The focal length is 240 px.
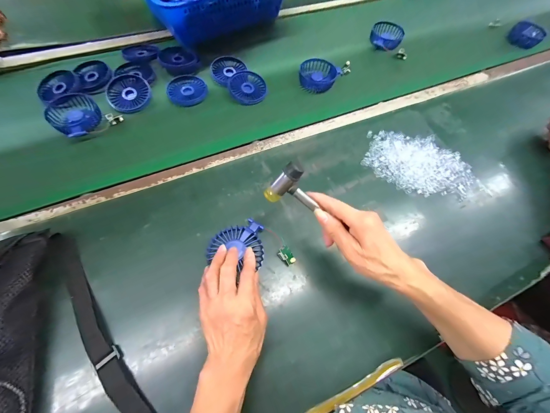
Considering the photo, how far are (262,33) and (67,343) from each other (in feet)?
2.72

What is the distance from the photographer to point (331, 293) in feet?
1.22

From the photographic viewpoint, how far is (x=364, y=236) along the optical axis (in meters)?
0.27

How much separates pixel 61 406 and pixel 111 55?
64.3 centimetres

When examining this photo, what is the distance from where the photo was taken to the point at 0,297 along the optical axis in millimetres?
291

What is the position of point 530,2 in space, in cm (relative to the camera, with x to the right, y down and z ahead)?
(112.3, -89.6, 104.5)

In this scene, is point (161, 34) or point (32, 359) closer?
point (32, 359)

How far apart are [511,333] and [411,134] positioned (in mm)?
390

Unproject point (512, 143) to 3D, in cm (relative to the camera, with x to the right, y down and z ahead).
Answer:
(52.6, -14.0, 52.7)

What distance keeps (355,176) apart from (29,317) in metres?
0.53

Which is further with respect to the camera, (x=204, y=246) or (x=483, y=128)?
(x=483, y=128)

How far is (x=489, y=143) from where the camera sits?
1.801 ft

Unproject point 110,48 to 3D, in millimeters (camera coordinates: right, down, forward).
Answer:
(-399, -383, 577)

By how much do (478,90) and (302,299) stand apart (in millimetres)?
684

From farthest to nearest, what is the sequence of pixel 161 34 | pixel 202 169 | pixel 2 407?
pixel 161 34 > pixel 202 169 > pixel 2 407

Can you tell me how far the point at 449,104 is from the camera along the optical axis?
1.849 feet

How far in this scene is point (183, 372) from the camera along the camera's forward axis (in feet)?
1.01

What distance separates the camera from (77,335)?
31.5 cm

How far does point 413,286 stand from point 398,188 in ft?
0.81

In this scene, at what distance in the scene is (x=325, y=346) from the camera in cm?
34.0

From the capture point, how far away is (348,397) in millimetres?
309

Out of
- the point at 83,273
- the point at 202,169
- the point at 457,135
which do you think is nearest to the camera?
the point at 83,273
